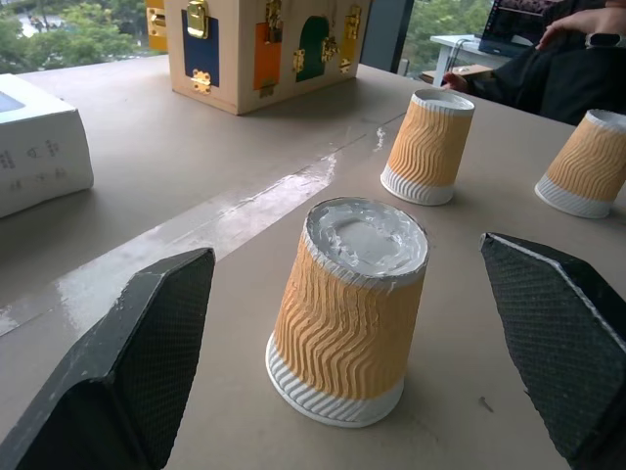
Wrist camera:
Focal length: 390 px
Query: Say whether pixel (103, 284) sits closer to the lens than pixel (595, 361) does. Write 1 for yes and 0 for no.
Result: 0
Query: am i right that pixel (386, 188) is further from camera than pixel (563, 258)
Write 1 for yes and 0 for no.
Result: 1
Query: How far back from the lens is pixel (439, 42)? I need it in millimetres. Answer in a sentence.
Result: The camera is 1436 millimetres from pixel (439, 42).
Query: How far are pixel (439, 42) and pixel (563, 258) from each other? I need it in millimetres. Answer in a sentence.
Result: They're about 1611 millimetres apart.
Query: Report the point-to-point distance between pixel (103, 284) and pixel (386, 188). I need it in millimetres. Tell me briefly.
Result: Just about 247 millimetres.
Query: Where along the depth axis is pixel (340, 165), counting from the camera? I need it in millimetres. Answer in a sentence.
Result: It's 391 millimetres away.
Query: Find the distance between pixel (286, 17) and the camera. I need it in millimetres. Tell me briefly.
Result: About 443 millimetres.
